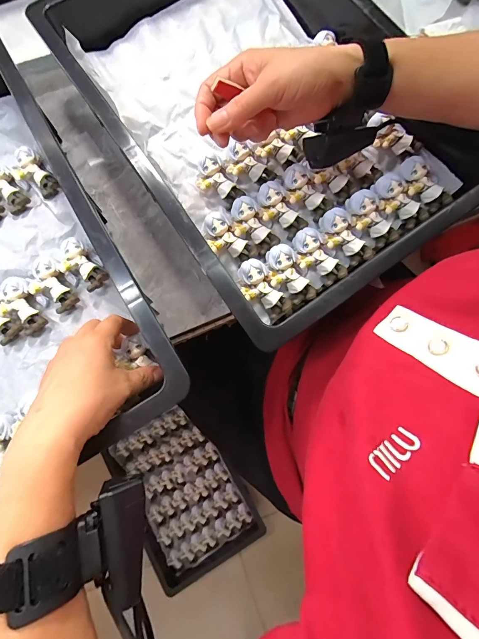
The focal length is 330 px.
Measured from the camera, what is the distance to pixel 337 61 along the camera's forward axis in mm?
241

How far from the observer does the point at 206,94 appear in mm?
264

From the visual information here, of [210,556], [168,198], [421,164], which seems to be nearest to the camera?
[168,198]

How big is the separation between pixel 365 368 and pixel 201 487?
3.048ft

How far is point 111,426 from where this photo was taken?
0.259 m

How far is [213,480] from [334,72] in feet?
3.390

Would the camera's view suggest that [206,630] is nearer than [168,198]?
No

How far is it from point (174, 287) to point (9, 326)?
0.173 meters

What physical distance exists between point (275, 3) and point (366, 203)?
0.940 ft

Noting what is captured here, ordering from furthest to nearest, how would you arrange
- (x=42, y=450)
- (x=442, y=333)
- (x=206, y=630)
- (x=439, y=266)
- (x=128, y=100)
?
(x=206, y=630)
(x=128, y=100)
(x=439, y=266)
(x=442, y=333)
(x=42, y=450)

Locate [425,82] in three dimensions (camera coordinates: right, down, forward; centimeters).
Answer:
(15.2, -19.5, 25.4)

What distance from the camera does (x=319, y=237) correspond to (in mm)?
329

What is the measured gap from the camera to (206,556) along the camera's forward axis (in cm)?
102.4

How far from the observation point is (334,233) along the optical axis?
337 mm

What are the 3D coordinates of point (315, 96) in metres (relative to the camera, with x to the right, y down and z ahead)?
(0.061, -0.180, 0.249)

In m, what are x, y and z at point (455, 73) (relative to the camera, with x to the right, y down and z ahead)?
(0.172, -0.197, 0.246)

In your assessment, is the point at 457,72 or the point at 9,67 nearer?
the point at 457,72

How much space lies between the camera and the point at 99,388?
0.248m

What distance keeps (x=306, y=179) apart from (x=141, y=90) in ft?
0.750

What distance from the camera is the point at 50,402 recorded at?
0.227m

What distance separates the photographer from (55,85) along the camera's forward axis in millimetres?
393

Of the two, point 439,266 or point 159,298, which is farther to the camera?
point 159,298

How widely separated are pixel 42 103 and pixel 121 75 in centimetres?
11.9
